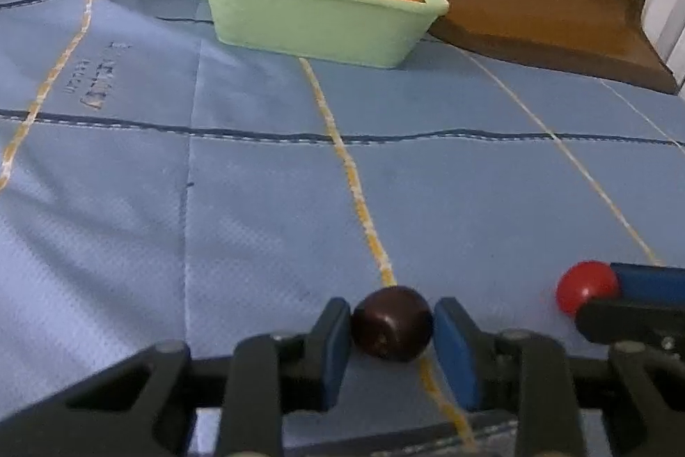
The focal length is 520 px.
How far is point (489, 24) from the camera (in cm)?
51.2
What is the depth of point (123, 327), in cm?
14.1
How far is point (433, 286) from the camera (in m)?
0.200
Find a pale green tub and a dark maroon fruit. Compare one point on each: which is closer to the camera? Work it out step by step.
Pale green tub: at (257, 9), depth ~ 30.6 cm
Dark maroon fruit: at (392, 320), depth ~ 15.2 cm
Depths: 15.2 < 30.6
Closer: dark maroon fruit
